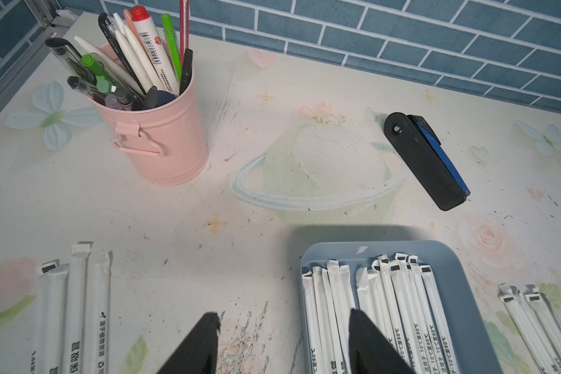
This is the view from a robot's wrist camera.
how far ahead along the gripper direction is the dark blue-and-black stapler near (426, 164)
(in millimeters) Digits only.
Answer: 253
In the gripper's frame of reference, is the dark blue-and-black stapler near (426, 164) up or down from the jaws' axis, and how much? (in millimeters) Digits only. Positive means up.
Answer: -41
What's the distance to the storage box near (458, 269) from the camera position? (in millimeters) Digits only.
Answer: 265
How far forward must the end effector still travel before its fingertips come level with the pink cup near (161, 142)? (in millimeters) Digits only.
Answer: 152
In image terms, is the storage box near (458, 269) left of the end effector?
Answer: Nope
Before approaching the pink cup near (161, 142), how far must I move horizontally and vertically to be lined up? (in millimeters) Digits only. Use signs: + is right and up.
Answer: [-116, +22]
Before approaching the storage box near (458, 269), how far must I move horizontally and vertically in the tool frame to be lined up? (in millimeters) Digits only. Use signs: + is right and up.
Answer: [+204, -114]
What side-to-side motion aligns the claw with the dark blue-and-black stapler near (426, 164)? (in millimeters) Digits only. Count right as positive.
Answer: +214
